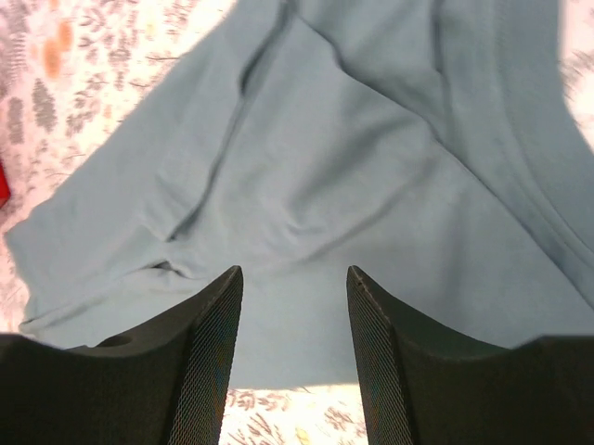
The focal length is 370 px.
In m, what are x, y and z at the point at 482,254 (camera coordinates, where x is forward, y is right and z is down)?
(0.176, 0.090, 0.013)

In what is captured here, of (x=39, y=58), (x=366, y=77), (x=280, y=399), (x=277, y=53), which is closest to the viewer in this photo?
(x=366, y=77)

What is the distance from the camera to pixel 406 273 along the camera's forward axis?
20.0 centimetres

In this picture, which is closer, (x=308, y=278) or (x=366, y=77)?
(x=366, y=77)

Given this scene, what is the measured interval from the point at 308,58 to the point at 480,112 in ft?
0.327

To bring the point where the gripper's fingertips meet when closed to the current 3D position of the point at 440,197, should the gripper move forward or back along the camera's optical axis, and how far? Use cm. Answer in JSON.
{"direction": "forward", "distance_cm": 3.3}

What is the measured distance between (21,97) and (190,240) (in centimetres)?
33.4

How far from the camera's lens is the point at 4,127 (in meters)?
0.493

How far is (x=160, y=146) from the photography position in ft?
0.984

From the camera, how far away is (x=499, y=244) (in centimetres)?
17.0

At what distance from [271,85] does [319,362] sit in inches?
7.27

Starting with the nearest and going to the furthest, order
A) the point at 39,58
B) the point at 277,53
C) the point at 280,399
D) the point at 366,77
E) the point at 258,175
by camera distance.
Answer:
the point at 366,77 < the point at 277,53 < the point at 258,175 < the point at 280,399 < the point at 39,58

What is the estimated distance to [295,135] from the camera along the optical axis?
225 mm

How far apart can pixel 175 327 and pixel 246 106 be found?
0.189 meters

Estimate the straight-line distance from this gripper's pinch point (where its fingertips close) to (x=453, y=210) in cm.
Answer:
8.9

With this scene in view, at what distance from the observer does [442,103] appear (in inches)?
6.84

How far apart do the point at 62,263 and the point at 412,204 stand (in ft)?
1.478

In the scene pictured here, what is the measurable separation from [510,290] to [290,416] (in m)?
0.185

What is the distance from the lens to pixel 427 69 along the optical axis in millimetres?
174

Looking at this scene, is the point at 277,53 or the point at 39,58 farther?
the point at 39,58

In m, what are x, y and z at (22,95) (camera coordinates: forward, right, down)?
(0.440, -0.335, -0.160)

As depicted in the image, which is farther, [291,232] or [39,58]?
[39,58]

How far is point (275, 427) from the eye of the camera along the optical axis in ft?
0.935

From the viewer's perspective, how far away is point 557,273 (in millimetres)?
159

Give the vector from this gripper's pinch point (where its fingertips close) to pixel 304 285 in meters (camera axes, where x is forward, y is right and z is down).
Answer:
(0.092, 0.006, 0.019)

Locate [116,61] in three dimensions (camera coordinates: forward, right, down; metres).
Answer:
(0.318, -0.159, -0.146)

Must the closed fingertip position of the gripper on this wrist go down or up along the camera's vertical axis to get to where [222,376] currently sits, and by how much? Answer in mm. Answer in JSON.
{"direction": "down", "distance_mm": 26}
